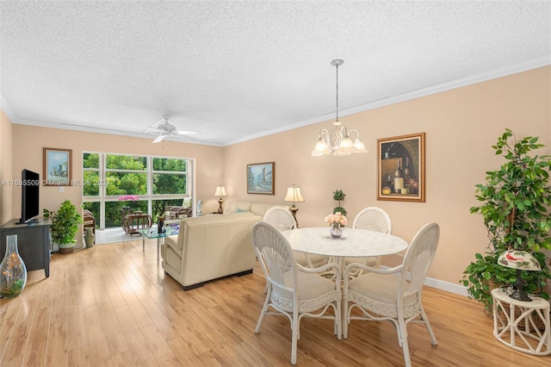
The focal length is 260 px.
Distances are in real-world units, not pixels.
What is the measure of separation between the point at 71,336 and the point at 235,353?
146 cm

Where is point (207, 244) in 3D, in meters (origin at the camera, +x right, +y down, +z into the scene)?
(-0.85, 0.77, 3.27)

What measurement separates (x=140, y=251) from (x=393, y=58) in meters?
5.18

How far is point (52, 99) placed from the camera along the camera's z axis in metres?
3.68

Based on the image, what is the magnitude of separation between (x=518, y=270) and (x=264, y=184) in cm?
440

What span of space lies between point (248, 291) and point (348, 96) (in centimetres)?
289

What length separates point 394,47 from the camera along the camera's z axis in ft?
7.59

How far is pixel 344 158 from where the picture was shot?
4184 mm

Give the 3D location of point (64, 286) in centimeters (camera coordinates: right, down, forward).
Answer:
(-271, 132, 331)

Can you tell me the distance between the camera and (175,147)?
656cm

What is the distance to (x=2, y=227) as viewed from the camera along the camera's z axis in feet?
11.0

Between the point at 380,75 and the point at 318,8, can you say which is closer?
the point at 318,8

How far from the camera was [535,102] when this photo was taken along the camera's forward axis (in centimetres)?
255

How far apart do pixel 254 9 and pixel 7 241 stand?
12.2ft

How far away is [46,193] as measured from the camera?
4996mm

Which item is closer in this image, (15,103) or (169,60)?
(169,60)

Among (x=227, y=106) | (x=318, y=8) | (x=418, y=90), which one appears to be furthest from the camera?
(x=227, y=106)

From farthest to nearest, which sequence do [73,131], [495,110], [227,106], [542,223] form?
1. [73,131]
2. [227,106]
3. [495,110]
4. [542,223]

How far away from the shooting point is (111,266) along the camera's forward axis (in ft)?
13.4

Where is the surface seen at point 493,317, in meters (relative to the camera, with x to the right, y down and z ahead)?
(2.00, 1.23, 2.37)

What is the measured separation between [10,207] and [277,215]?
476 cm

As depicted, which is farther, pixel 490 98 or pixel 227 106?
pixel 227 106

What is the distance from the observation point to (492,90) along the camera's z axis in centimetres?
281
